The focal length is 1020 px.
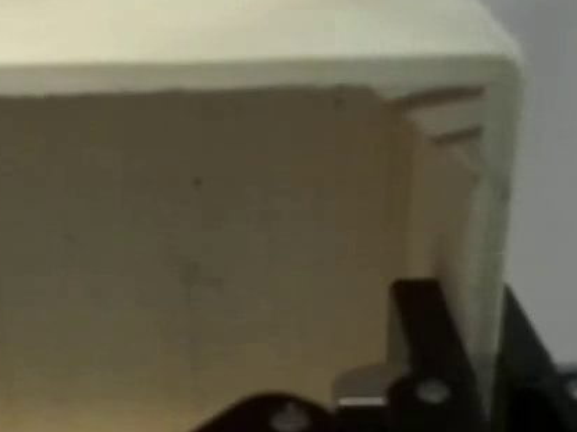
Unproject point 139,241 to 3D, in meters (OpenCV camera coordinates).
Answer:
(-0.029, 0.005, 0.200)

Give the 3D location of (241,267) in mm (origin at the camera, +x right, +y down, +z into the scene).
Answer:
(-10, 10, 203)

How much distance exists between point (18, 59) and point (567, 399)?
7.9cm

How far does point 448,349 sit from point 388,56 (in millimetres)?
41

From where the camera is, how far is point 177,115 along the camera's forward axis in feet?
0.621

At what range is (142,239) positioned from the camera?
20.0 centimetres

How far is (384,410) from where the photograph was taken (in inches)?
4.92

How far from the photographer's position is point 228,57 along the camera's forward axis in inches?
4.88

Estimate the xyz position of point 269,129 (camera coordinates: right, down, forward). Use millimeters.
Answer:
(-4, -16, 191)

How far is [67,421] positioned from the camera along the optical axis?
0.217 metres

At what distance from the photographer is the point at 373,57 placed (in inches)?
4.97

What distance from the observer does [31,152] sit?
191 mm

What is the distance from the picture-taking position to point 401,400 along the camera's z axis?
12.6 cm

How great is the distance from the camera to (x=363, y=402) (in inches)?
5.22
